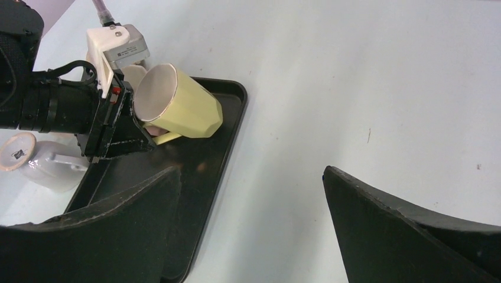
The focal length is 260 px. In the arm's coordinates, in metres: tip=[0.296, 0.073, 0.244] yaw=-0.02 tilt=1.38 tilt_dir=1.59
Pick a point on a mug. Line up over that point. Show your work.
Mug: at (176, 106)
Going straight down, the gripper lands at: (287, 232)
Offset right in the image ≈ -0.117 m
Offset up in the image ≈ 0.133 m
Image right, in the arm's axes = (cos(yaw), sin(yaw)) = (cos(-0.02), sin(-0.02)) = (1.000, -0.020)
Image up, in the arm's axes = (-sin(yaw), cos(yaw)) = (0.020, 1.000)
Move = offset right × image right + offset up × image up = -0.117 × (1.000, -0.020) + 0.133 × (0.020, 1.000) = (-0.114, 0.135) m
Goal = tip + move = (0.296, 0.073) + (-0.114, 0.135) = (0.182, 0.208) m
Length of the move = √((-0.114)² + 0.135²) = 0.177 m
Lined up before moving (within 0.02 m)? 0.177 ≥ 0.02, so no
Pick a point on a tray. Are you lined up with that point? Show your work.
Tray: at (199, 154)
Going straight down, the gripper lands at: (287, 232)
Offset right in the image ≈ -0.139 m
Offset up in the image ≈ 0.128 m
Image right, in the arm's axes = (cos(yaw), sin(yaw)) = (cos(-0.02), sin(-0.02)) = (1.000, -0.020)
Image up, in the arm's axes = (-sin(yaw), cos(yaw)) = (0.020, 1.000)
Move = offset right × image right + offset up × image up = -0.139 × (1.000, -0.020) + 0.128 × (0.020, 1.000) = (-0.136, 0.131) m
Goal = tip + move = (0.296, 0.073) + (-0.136, 0.131) = (0.160, 0.204) m
Length of the move = √((-0.136)² + 0.131²) = 0.189 m
Lined up (within 0.02 m)? 0.189 ≥ 0.02, so no
